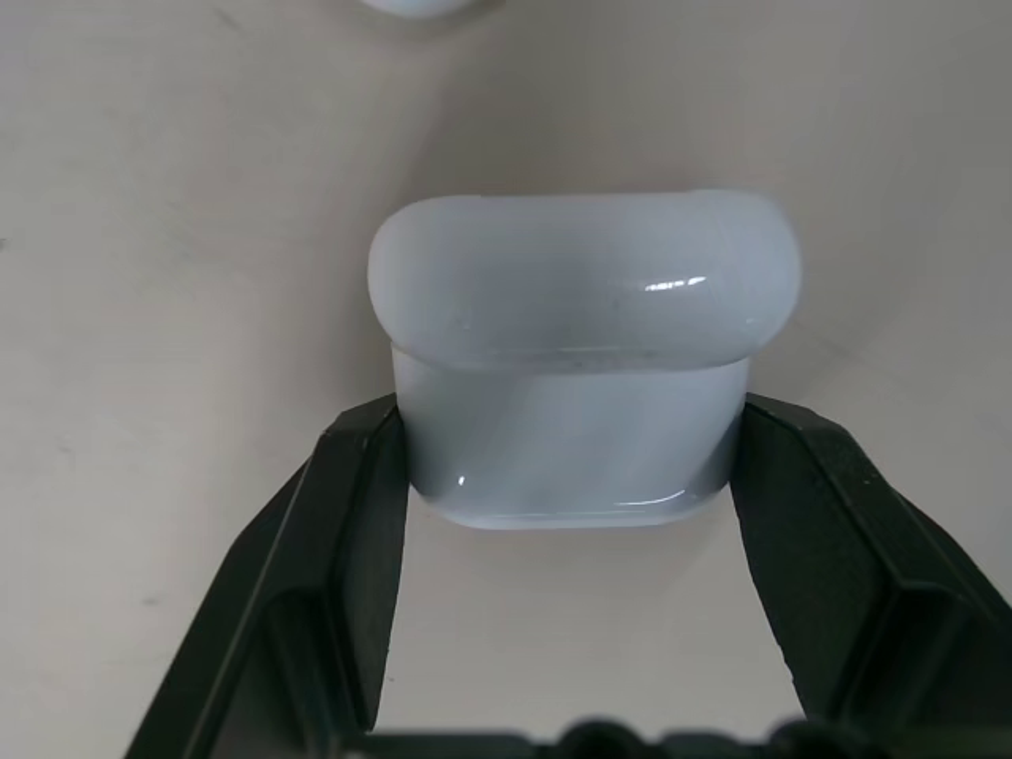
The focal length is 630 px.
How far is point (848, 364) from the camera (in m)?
0.099
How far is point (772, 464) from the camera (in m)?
0.081
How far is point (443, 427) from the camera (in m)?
0.084
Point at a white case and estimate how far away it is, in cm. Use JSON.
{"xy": [576, 356], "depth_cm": 7.4}
